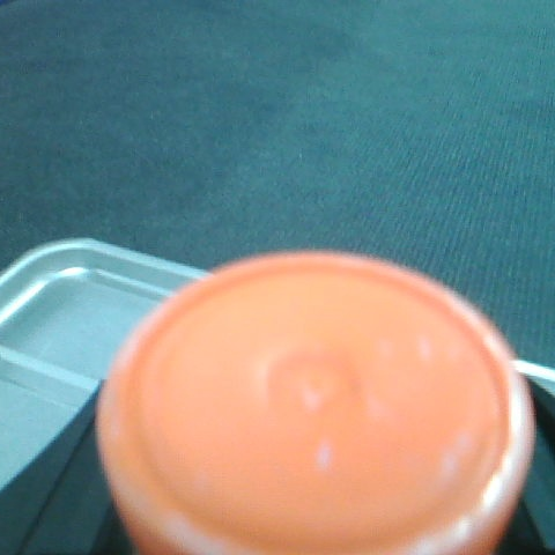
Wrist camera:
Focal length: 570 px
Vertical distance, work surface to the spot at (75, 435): 5.5cm.
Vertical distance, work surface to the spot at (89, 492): 5.8cm.
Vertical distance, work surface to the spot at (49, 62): 0.0cm.
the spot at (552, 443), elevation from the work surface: 5.6cm.
